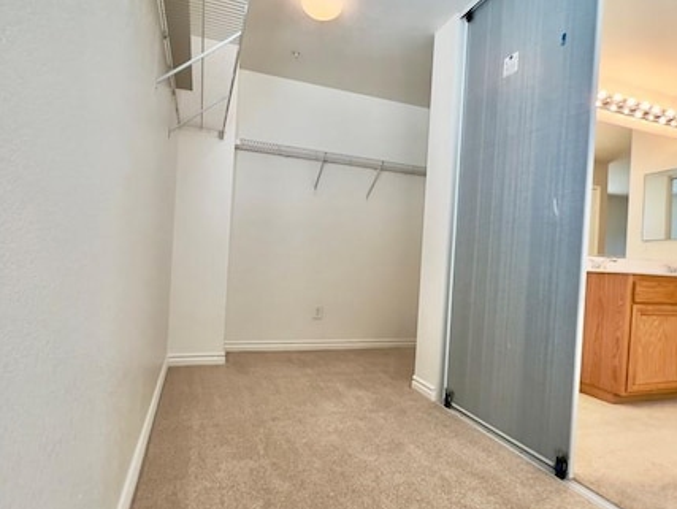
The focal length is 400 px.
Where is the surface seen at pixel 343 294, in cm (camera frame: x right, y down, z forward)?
(6, 39, 381)

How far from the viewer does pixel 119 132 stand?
3.44ft

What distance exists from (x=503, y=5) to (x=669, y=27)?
1.19m

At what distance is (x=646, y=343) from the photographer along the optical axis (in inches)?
100

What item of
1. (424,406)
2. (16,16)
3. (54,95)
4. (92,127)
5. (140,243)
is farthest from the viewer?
(424,406)

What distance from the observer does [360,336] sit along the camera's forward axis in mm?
3872

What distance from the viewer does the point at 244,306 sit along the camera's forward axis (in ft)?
11.6

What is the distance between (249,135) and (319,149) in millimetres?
621

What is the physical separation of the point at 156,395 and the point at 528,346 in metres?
1.93

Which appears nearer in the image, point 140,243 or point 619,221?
point 140,243

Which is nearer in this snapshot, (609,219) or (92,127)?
(92,127)

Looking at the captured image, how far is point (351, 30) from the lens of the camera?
2728 millimetres

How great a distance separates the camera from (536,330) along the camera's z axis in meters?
1.76

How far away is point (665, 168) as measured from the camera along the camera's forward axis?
336 centimetres

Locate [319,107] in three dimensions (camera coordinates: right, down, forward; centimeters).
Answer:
(-16, -133, 368)

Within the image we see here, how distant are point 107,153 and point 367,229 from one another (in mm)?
3072

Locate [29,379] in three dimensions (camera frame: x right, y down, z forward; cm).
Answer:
(-43, 17, 56)

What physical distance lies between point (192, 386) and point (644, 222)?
381 centimetres

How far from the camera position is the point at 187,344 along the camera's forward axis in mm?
2996

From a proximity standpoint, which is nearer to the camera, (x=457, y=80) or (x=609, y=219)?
(x=457, y=80)

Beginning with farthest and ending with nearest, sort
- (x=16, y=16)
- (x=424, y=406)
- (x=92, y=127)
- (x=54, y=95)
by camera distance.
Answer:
(x=424, y=406) → (x=92, y=127) → (x=54, y=95) → (x=16, y=16)

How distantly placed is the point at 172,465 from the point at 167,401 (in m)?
0.72

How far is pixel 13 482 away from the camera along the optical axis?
524mm
